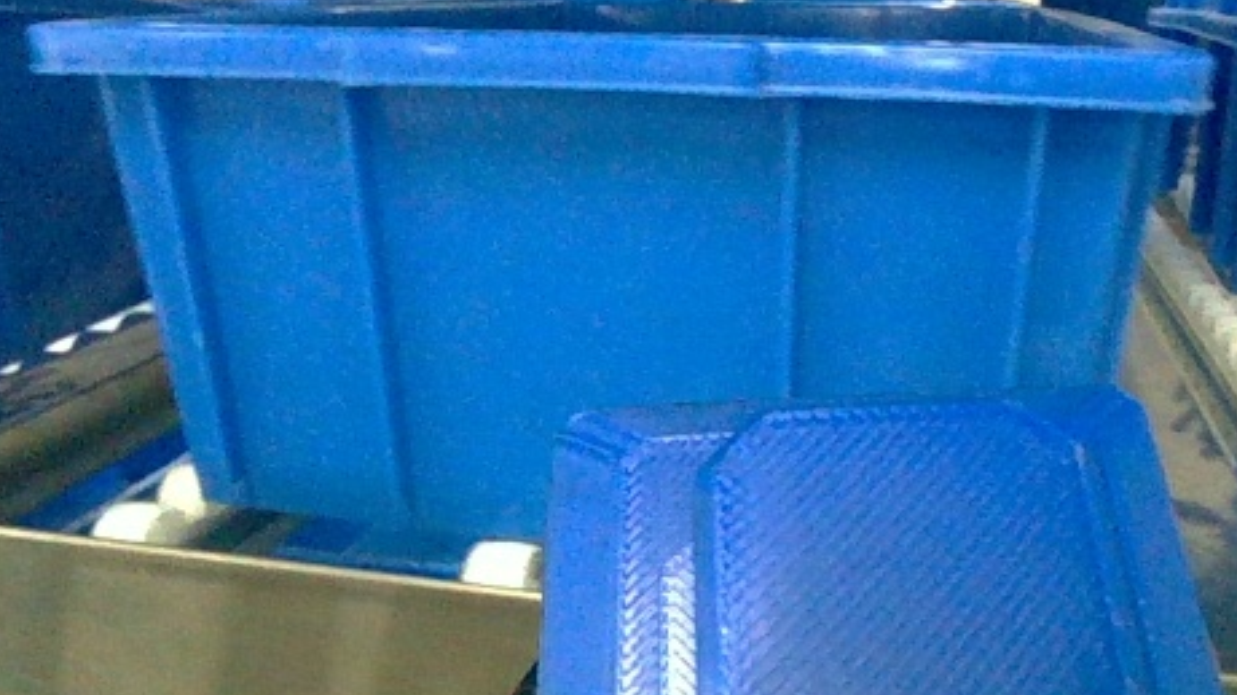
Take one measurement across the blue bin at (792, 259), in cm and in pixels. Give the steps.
Physical span ≈ 31.6 cm
Edges: (157, 296), (1140, 239)
Apparent span = √((1140 − 157)² + (296 − 239)²) = 985 px
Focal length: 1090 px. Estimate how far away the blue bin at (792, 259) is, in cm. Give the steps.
Depth = focal length × physical span ÷ apparent span = 1090 × 31.6 ÷ 985 = 35.0 cm
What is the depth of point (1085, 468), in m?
0.070
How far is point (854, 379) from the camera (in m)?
0.332
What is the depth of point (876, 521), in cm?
6.8
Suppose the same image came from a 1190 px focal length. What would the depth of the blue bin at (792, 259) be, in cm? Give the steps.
Depth = focal length × physical span ÷ apparent span = 1190 × 31.6 ÷ 985 = 38.2 cm
